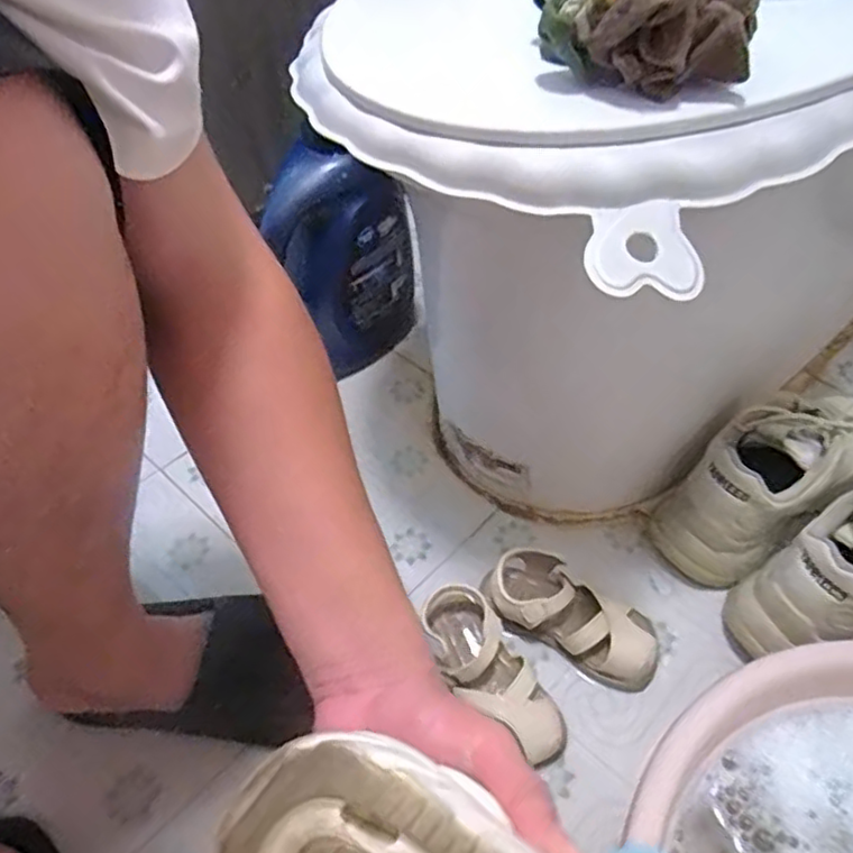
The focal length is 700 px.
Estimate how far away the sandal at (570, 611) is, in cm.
60.3
